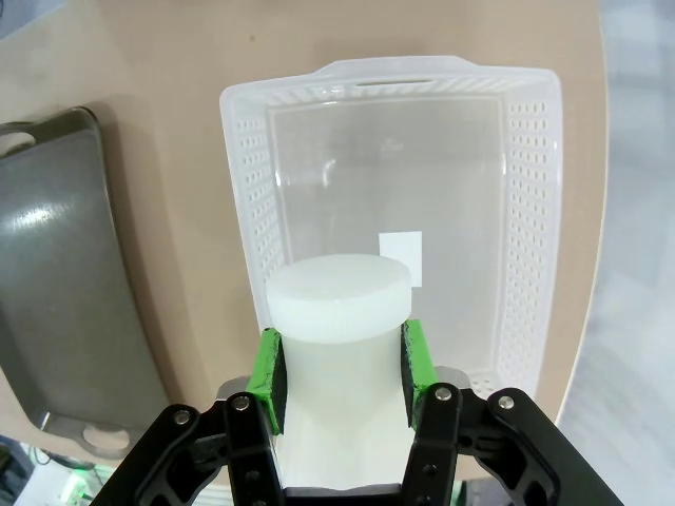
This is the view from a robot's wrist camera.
Let me check the distance from point (663,217) to point (361,267). [meters] Leave out the unit. 0.809
Let me check the distance from point (333,472) to point (393,455). [meters] Leave out the unit. 0.025
Let me check the distance from point (57,33) to point (645,128). [meters] Leave out the unit. 0.935
Camera-to-point (333,472) range (meters)? Leave out the unit. 0.139
